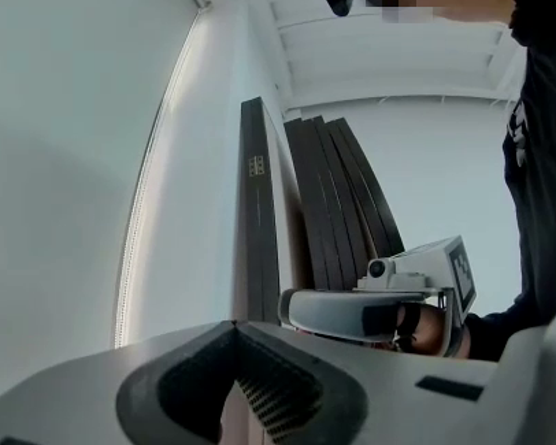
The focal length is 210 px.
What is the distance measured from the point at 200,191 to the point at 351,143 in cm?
41.8

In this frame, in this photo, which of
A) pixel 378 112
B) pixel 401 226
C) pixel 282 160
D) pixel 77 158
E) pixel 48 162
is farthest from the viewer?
pixel 378 112

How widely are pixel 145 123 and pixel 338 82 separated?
1612 mm

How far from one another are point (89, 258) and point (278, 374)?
0.390m

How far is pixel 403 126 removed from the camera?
58.60 inches

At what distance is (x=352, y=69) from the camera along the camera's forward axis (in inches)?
54.48

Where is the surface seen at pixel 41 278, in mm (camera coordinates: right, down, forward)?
(-352, 88, 180)

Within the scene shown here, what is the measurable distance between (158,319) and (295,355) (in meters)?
0.363

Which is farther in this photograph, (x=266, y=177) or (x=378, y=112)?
(x=378, y=112)

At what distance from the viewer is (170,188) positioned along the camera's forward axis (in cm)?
41.2

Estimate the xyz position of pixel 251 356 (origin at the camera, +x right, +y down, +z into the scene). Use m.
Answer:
(-0.011, 0.067, 0.091)

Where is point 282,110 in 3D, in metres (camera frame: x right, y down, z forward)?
(0.065, -0.884, 1.543)

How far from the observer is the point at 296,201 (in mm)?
552

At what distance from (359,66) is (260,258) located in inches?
67.06

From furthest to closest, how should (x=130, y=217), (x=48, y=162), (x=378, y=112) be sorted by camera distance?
(x=378, y=112) > (x=130, y=217) > (x=48, y=162)

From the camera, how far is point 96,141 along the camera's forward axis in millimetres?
288

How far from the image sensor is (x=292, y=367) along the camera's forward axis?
72 millimetres

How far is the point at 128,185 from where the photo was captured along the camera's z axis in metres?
0.371

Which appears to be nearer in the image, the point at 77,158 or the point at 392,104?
the point at 77,158

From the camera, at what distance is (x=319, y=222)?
0.503 metres

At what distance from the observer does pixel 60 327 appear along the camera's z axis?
0.646ft

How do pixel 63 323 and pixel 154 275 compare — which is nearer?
pixel 63 323

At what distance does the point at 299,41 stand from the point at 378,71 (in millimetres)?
648
